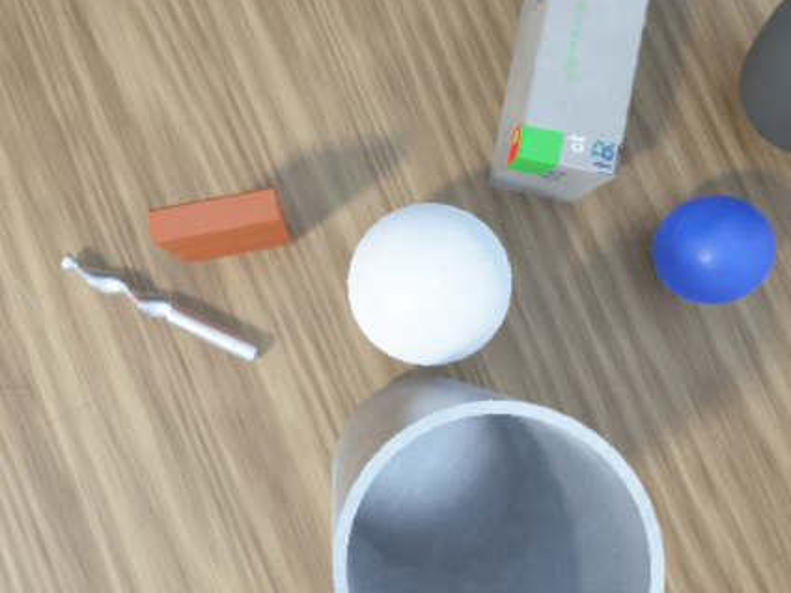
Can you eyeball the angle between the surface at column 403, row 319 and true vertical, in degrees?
about 52 degrees
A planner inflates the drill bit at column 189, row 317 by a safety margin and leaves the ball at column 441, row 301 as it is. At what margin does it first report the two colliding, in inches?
about 1.6in
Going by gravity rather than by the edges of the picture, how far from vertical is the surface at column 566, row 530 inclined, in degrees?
about 0 degrees
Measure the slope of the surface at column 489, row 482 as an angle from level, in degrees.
about 0 degrees
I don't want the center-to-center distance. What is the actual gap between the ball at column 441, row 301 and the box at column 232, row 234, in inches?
about 1.0in
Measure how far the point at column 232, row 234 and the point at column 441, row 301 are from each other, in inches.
about 2.8in
